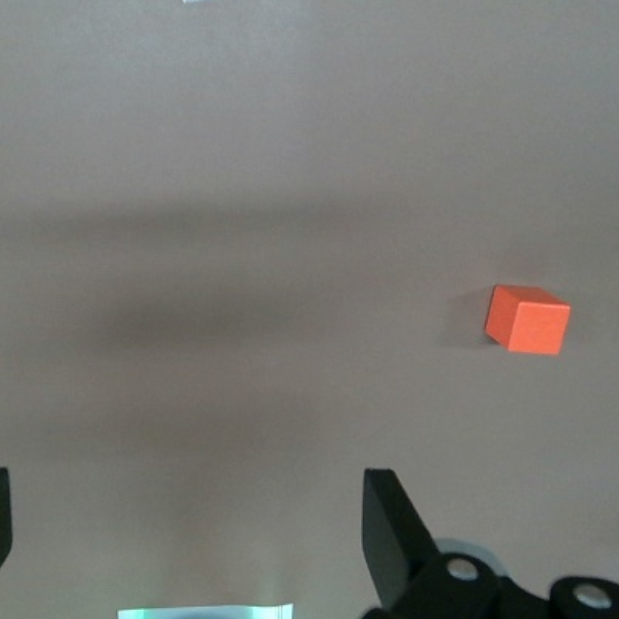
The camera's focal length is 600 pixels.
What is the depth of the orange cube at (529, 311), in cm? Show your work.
Physical span ≈ 6.6 cm
Opposite edges: (519, 353), (535, 287)
Span in the image = √((535 - 519)² + (353 - 287)²) = 68 px
Distance from the camera = focal length · physical span / span in the image = 600 · 6.6 / 68 = 58.2 cm
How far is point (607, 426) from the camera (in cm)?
62.9
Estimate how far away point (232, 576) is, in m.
0.654
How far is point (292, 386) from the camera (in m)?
0.594
